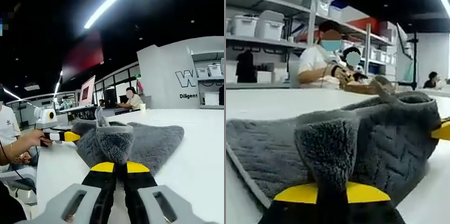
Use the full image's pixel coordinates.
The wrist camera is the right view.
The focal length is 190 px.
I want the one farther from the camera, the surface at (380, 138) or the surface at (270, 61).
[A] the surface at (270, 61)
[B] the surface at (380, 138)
A
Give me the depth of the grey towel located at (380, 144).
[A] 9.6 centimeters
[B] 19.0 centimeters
B
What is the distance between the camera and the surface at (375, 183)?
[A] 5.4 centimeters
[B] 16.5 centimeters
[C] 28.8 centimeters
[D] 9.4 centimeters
B
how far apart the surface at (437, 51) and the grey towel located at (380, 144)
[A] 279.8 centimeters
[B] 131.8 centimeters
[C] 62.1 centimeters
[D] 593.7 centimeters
D
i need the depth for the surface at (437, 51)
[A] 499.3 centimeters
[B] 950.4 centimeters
A
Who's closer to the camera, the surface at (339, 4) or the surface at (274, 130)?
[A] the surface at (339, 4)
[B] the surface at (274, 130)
B
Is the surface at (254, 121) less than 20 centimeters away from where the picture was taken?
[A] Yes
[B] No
B
